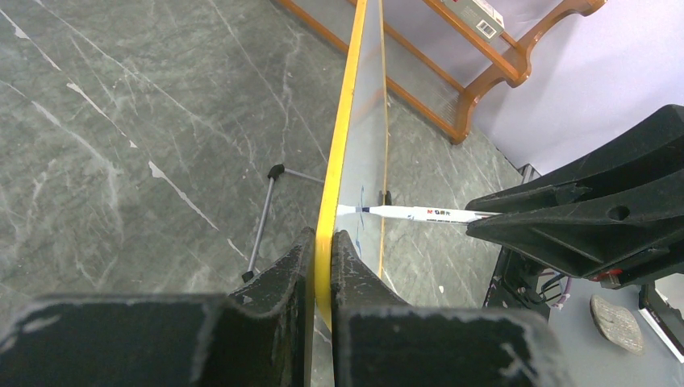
Looking at the spot at pixel (89, 88) and the spot at pixel (594, 37), the one further back is the spot at pixel (594, 37).
Looking at the spot at pixel (141, 260) and the spot at pixel (411, 19), the one further back is the spot at pixel (411, 19).
Looking at the spot at pixel (90, 168) and the spot at pixel (604, 240), the one further back is the spot at pixel (90, 168).
